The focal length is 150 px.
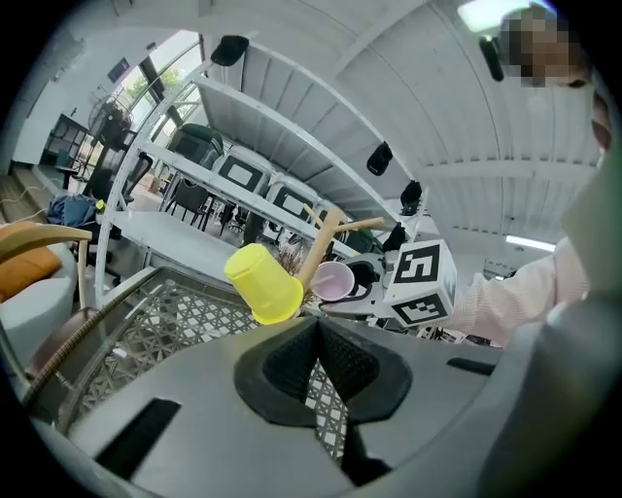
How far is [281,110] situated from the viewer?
3.194 feet

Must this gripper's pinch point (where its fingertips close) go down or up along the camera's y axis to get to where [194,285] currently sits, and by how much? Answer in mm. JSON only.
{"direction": "down", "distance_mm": 78}

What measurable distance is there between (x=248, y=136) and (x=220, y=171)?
1.453ft

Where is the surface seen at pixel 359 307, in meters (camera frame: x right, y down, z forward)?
(0.063, 0.087, 0.193)

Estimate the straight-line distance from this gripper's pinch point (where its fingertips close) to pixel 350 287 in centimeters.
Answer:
12.6

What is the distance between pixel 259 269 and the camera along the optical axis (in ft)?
0.43

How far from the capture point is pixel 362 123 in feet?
2.65

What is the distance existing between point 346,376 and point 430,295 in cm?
10.6

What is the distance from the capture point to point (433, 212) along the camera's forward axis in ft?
8.50

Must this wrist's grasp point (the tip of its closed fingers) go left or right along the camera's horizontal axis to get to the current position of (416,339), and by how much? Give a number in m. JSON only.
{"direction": "right", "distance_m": 0.048}

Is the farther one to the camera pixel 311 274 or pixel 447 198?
pixel 447 198

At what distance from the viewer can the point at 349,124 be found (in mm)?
880

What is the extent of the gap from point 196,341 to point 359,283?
0.36 metres

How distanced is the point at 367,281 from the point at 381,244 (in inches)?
47.18

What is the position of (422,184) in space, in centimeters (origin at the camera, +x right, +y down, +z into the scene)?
(192.6, -110.2, 216.2)

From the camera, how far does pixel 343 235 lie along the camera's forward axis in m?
1.08

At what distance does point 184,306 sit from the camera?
295 millimetres

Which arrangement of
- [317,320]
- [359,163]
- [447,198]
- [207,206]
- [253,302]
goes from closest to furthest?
[317,320]
[253,302]
[359,163]
[207,206]
[447,198]

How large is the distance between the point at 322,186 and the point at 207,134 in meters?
0.90

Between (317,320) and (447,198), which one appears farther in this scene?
(447,198)

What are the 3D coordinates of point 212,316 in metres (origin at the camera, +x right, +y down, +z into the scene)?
(-0.277, 0.193, 0.331)

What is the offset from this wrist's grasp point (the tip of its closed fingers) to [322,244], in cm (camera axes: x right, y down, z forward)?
(0.3, -5.5, 9.0)

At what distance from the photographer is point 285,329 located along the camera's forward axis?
8.6 cm

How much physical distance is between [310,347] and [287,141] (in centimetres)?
100.8

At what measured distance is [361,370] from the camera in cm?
6.2

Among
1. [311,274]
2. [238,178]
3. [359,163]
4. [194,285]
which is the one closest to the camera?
[311,274]

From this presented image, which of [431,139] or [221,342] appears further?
[431,139]
